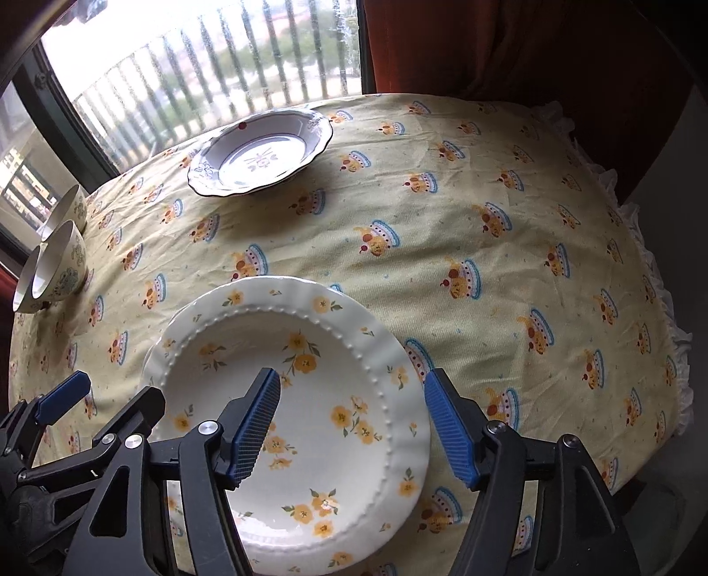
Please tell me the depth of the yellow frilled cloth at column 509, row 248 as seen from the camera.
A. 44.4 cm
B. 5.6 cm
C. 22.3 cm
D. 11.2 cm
C. 22.3 cm
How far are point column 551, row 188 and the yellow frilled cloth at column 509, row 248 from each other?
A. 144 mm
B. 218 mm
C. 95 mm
A. 144 mm
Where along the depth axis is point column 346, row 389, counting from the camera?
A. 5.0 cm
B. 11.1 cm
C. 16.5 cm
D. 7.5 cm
C. 16.5 cm
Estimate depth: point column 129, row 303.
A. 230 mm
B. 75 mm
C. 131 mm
A. 230 mm
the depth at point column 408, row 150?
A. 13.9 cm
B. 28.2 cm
B. 28.2 cm
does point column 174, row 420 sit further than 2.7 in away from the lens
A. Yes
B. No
A. Yes
